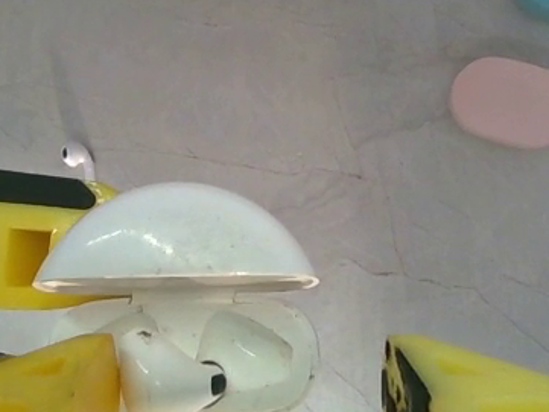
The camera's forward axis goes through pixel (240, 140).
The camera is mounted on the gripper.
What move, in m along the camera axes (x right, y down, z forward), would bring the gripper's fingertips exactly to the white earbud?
-0.015, 0.005, 0.007
